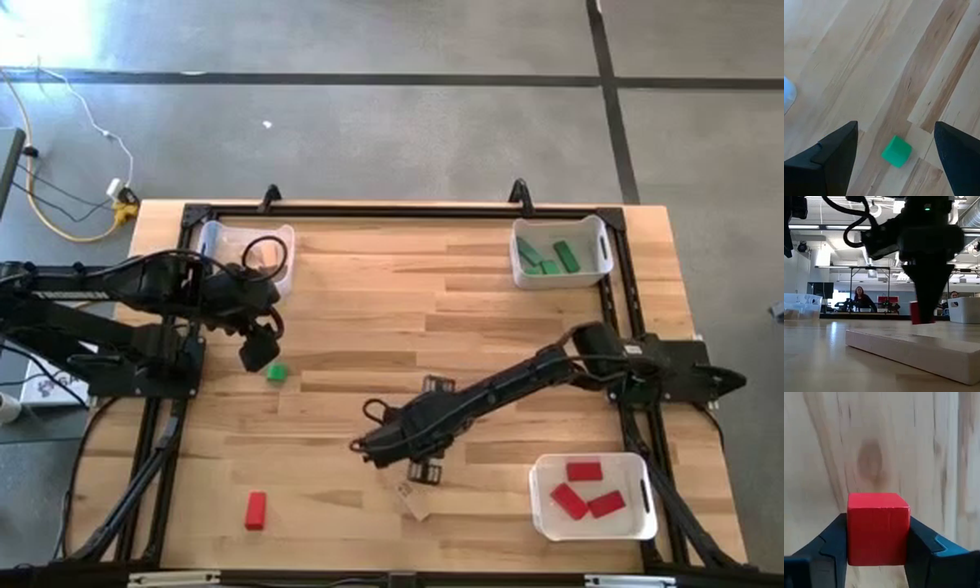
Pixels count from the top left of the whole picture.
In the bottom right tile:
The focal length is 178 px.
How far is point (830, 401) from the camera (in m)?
0.107
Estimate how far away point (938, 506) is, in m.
0.143
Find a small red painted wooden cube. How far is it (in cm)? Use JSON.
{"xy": [877, 528], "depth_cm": 8.2}
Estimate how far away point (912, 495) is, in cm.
13.6
